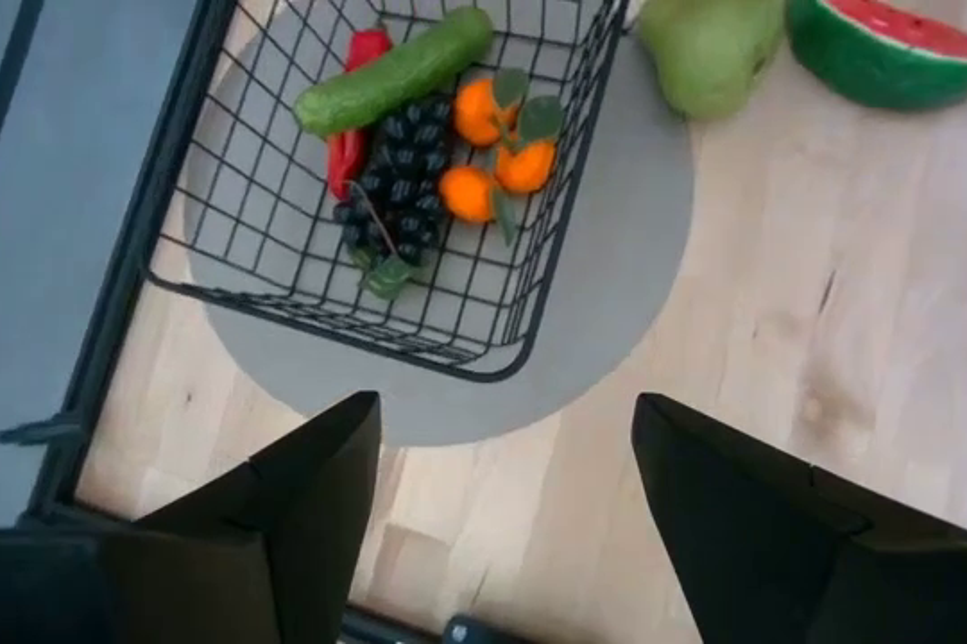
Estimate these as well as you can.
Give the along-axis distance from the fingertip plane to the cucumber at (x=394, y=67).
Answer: 32.3 cm
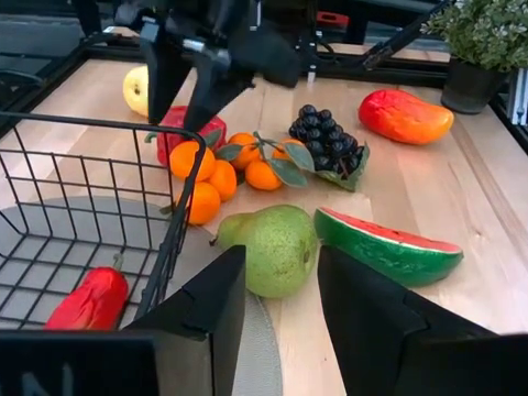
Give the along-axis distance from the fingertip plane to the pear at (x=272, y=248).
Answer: 15.4 cm
